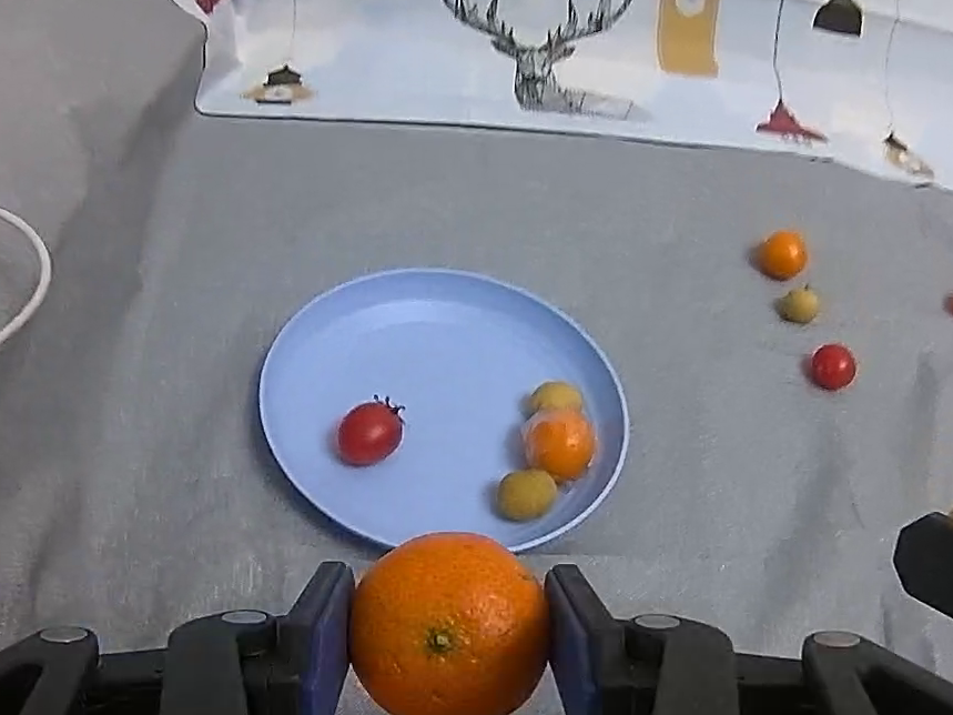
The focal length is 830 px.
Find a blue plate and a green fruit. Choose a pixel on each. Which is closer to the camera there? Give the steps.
Blue plate: pixel (368, 331), depth ≈ 47.5 cm
Green fruit: pixel (798, 305), depth ≈ 53.9 cm
Comparison: 47.5 < 53.9
Answer: blue plate
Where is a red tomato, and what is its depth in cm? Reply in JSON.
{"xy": [831, 366], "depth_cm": 49.9}
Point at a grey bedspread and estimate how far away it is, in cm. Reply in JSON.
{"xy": [91, 198], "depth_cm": 40.1}
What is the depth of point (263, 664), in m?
0.098
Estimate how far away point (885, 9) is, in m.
0.706
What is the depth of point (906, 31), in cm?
71.8
